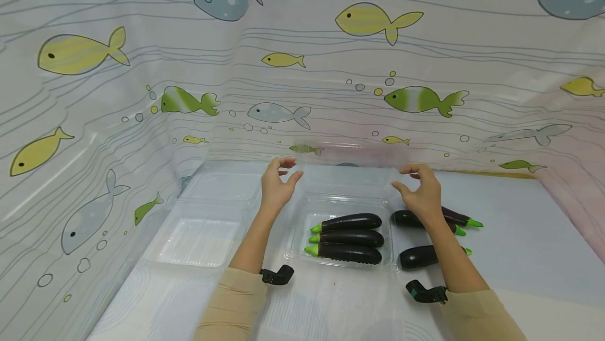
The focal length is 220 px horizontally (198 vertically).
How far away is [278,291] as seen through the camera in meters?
0.45

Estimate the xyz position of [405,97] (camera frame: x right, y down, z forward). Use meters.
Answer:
(0.221, -0.182, 0.497)

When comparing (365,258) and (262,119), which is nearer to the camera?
(365,258)

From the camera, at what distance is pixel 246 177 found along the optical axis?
0.67m

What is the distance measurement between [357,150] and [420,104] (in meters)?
0.20

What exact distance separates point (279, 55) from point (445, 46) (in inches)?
12.68

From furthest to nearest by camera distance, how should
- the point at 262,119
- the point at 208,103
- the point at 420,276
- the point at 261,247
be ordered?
the point at 262,119 > the point at 208,103 > the point at 420,276 > the point at 261,247

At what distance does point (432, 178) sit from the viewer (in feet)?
1.40

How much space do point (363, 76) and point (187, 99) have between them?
40.1 cm

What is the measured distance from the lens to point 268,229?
411 millimetres

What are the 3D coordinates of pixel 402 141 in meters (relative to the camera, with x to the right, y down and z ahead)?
(0.250, -0.085, 0.583)

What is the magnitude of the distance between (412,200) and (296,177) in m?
0.23

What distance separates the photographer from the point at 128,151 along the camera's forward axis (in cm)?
43.6

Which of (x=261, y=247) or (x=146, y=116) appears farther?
(x=146, y=116)

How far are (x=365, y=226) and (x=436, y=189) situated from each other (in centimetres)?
17.7

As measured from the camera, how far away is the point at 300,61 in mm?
463

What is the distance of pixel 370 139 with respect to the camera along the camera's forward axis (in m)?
0.60

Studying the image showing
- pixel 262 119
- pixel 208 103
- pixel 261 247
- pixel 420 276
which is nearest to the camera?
pixel 261 247

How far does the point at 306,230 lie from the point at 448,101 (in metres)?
0.46

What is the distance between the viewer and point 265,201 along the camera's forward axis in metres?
0.42

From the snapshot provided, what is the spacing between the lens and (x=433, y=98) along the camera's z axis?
0.49 meters

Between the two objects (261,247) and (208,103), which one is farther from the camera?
(208,103)

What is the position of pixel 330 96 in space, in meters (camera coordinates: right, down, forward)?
(0.055, -0.192, 0.521)
